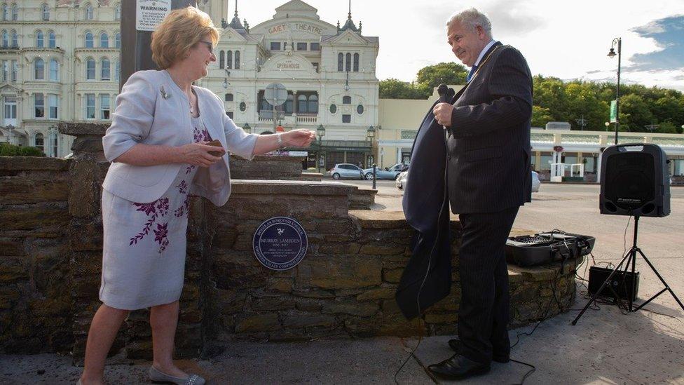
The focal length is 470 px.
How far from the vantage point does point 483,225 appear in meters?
2.69

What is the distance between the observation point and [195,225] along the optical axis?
9.41 feet

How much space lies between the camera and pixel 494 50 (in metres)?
2.72

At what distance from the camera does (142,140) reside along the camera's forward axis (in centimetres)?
227

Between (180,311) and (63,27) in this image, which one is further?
(63,27)

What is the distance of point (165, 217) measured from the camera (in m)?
2.35

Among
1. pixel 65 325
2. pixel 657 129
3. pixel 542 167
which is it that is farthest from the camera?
pixel 657 129

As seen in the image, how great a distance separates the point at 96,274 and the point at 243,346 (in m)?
1.03

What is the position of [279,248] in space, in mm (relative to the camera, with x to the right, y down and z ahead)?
(-416, 376, 3160)

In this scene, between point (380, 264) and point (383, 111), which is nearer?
point (380, 264)

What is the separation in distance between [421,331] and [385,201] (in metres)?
11.1

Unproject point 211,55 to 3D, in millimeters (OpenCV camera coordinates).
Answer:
(-678, -709, 2445)

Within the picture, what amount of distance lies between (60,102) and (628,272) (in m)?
60.8

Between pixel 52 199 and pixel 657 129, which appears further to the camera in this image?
pixel 657 129

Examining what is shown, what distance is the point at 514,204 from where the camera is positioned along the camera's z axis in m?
2.67

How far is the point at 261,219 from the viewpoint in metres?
3.16

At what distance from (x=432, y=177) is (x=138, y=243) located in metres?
1.77

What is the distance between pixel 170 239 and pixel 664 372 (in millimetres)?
2982

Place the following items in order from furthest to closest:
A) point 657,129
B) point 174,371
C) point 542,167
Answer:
point 657,129
point 542,167
point 174,371

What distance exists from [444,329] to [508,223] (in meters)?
1.10

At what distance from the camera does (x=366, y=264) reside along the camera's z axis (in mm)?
3297

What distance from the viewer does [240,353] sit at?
303 cm

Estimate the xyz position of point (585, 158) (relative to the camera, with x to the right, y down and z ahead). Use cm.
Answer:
(2522, -348, 4884)
